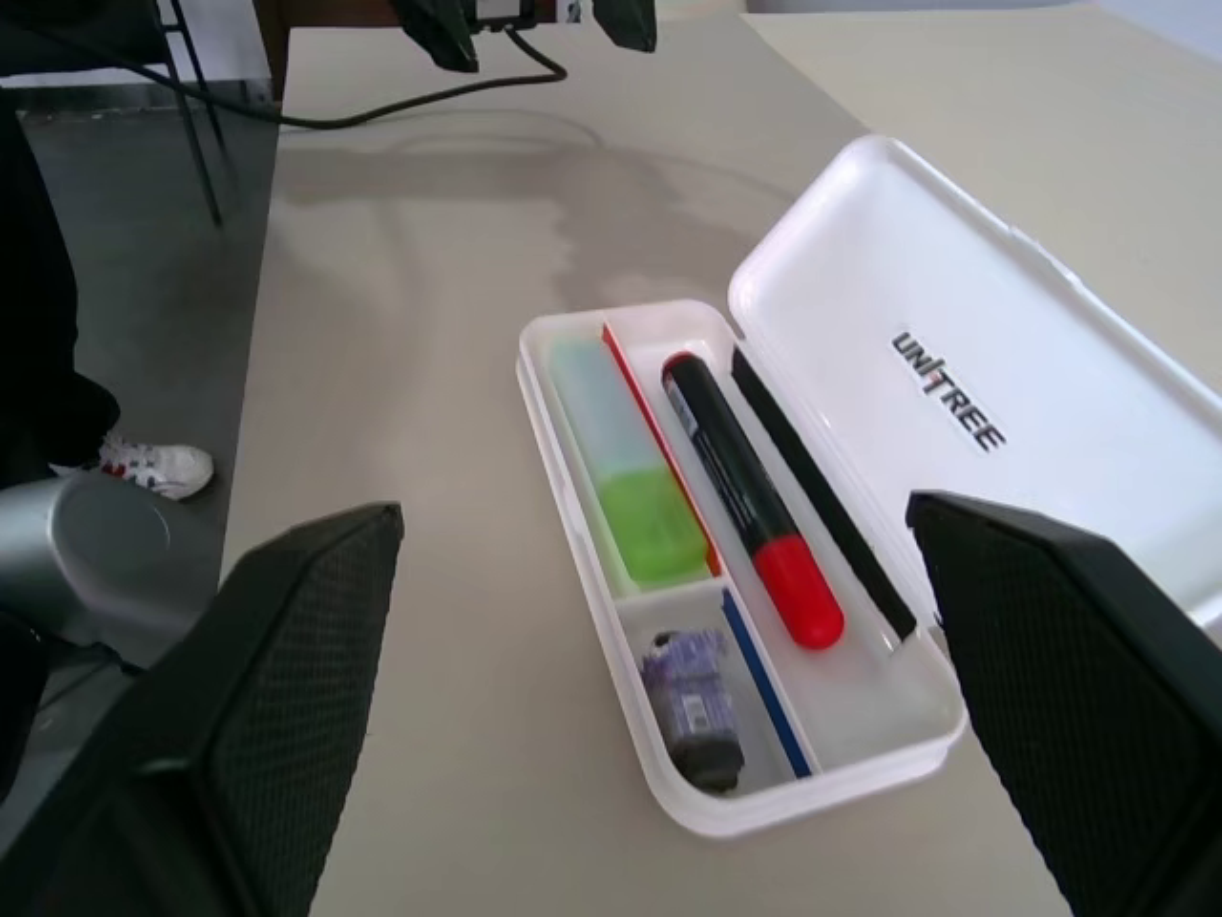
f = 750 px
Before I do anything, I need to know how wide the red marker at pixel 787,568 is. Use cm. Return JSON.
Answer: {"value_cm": 1.7}
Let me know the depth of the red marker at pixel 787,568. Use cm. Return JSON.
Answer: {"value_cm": 23.3}
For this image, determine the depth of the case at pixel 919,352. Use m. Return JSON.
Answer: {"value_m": 0.256}
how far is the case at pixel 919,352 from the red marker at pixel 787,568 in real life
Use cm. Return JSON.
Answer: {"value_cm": 9.0}
